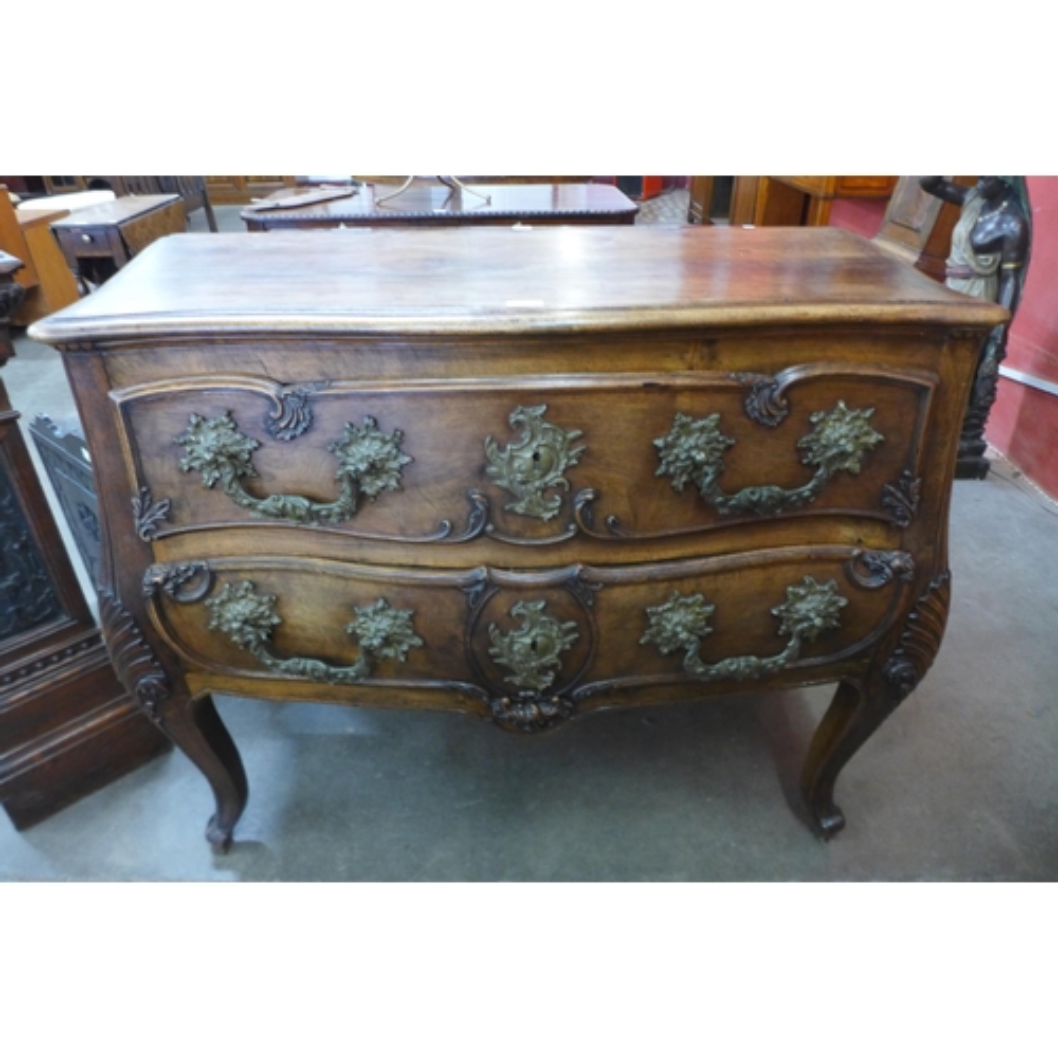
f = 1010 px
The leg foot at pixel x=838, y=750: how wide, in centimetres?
7 centimeters

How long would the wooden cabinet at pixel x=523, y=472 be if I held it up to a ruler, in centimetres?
111 centimeters

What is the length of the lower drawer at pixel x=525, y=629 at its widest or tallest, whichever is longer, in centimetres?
105 centimeters

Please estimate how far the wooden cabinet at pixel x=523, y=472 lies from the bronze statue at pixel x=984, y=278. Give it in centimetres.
200 centimeters

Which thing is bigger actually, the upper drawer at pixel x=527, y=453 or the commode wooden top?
the commode wooden top

